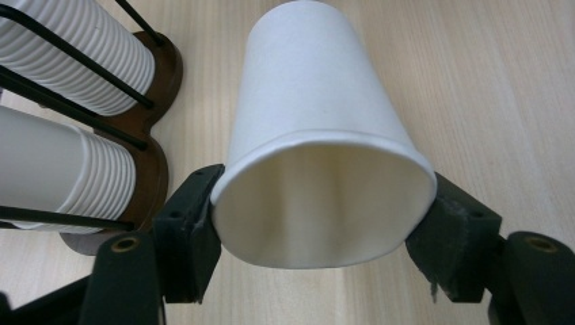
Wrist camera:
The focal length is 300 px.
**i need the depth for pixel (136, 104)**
About 10.0in from the camera.

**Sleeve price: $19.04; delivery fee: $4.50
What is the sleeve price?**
The sleeve price is $19.04.

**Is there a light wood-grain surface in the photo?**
Yes, there is a light wood-grain surface in the photo.

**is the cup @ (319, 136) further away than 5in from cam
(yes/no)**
no

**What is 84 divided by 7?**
84 divided by 7 is 12.

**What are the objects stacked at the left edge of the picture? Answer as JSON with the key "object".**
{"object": "white paper cups"}

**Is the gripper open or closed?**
The gripper is open, with its two fingers spread apart.

